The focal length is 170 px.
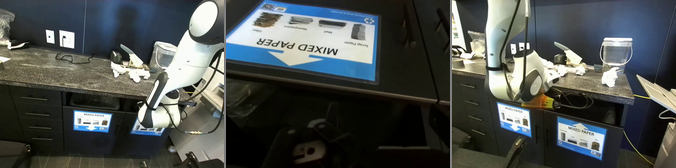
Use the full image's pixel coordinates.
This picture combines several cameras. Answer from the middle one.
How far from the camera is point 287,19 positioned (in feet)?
1.262

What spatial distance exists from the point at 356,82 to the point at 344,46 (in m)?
0.092

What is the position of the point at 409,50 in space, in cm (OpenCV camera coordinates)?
(14.1, -6.6, 32.5)

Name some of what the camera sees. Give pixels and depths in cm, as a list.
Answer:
- rubbish bin (395, 69): 28.8 cm

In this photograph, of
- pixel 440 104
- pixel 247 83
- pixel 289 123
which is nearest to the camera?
pixel 440 104

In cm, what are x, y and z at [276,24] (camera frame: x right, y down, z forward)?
(-12.6, -12.5, 37.0)

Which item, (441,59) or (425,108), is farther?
(441,59)

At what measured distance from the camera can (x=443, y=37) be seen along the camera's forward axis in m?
0.359

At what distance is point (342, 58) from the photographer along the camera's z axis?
0.991ft

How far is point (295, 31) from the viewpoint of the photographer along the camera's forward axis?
1.164 ft

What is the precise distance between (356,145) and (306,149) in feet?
0.094

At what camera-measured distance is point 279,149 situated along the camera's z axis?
0.091 metres

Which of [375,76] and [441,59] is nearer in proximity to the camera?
[375,76]

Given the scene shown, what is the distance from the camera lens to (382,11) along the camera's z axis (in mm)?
432

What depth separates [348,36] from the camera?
348mm

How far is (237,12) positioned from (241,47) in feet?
0.430

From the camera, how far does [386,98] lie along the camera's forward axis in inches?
10.27

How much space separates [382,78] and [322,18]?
0.690 feet
